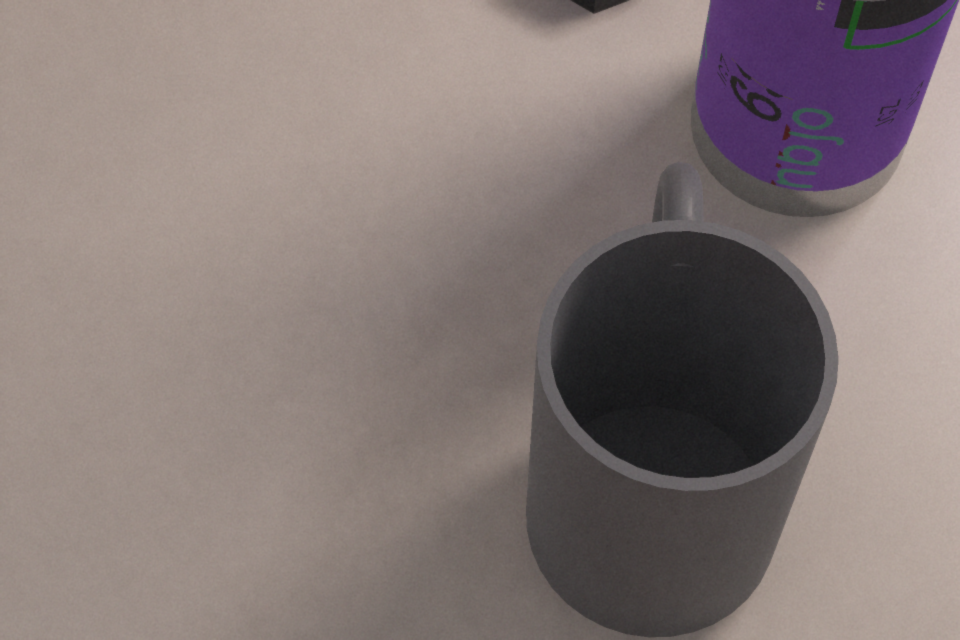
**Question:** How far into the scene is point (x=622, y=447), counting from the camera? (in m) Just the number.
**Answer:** 0.55

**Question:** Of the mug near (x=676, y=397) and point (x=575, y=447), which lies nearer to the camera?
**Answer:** point (x=575, y=447)

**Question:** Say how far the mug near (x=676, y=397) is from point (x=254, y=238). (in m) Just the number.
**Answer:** 0.13

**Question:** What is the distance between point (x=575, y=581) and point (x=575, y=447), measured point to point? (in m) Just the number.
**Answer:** 0.08

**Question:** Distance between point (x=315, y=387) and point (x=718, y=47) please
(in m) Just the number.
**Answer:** 0.15

